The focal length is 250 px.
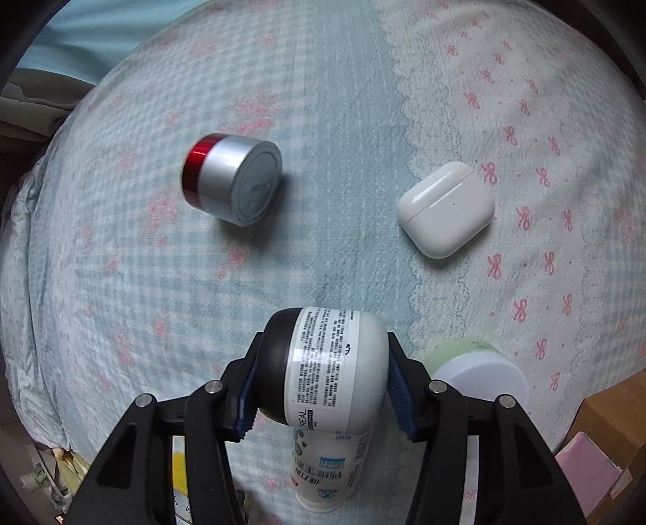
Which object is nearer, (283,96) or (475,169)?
(475,169)

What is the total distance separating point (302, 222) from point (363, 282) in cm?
5.2

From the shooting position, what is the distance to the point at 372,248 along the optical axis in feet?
0.465

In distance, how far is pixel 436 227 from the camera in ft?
0.392

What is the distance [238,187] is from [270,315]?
0.081 metres

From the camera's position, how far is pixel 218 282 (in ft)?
0.533

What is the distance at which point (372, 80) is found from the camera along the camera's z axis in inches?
5.31

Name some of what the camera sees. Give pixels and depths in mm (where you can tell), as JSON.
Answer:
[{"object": "pink book", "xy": [586, 465]}, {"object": "cardboard box", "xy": [610, 412]}, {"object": "green-lidded jar", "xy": [477, 364], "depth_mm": 97}, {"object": "white earbud case", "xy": [446, 208], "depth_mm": 117}, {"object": "black cap", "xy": [274, 367], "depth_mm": 81}, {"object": "bedspread", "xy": [121, 283], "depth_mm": 187}]

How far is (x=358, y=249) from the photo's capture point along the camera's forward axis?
0.469ft

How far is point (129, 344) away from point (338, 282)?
22.1cm

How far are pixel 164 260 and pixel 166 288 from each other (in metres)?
0.024

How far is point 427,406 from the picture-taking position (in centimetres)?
6.7

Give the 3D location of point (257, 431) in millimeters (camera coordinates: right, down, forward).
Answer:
(-52, 122, 161)

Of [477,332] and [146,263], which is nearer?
[477,332]

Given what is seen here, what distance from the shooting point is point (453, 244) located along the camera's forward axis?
0.395 ft

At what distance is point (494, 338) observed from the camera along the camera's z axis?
12.7 centimetres

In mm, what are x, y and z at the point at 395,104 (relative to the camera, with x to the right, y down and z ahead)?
(49, -116, 133)
